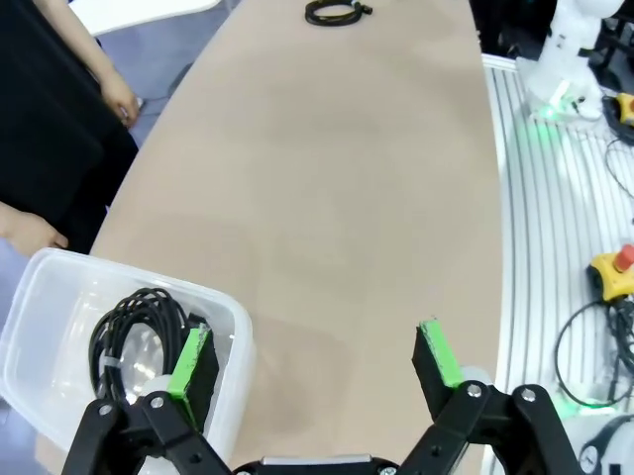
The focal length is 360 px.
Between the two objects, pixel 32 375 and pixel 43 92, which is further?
pixel 43 92

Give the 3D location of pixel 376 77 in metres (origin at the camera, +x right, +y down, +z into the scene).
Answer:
(0.108, -0.297, 0.591)

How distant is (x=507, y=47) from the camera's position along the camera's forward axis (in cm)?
170.0

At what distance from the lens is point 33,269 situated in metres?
0.363

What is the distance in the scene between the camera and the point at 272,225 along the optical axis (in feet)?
1.573

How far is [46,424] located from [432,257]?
502mm

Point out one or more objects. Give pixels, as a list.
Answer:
- wrists [336, 11]
- clear plastic bin [129, 269]

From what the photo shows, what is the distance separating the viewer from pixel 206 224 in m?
0.494

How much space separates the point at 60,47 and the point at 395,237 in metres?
0.795

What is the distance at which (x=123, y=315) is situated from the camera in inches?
14.82

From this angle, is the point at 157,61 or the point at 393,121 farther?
the point at 157,61

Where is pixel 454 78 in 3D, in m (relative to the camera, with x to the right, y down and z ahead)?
(0.251, -0.300, 0.575)

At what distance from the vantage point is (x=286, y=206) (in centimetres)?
49.0

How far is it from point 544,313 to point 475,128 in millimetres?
330

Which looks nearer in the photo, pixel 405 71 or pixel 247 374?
pixel 247 374

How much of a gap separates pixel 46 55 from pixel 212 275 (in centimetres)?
60.8

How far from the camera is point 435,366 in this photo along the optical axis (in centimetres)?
10.9

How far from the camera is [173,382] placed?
0.102 metres
